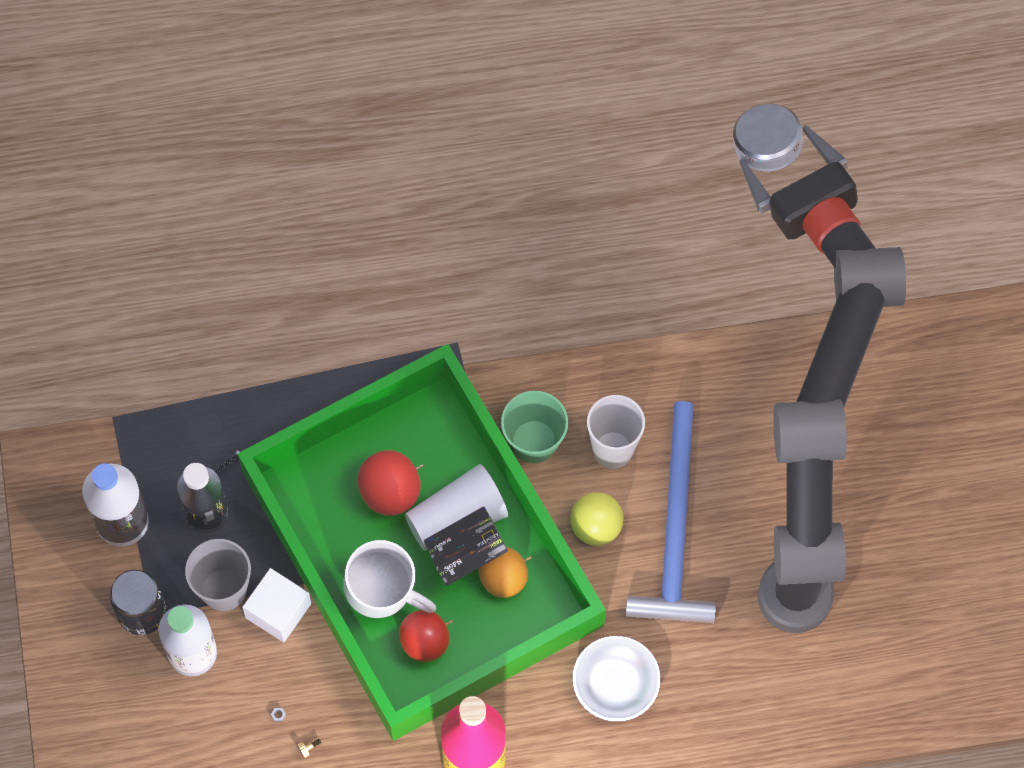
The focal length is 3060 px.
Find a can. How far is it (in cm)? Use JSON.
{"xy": [768, 137], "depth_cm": 379.3}
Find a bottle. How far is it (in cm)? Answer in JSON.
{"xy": [115, 504], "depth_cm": 372.0}
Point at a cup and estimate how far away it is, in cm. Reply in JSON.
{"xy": [615, 430], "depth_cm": 389.6}
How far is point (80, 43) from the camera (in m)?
4.867
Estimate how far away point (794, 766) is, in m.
3.759
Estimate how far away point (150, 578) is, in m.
3.738
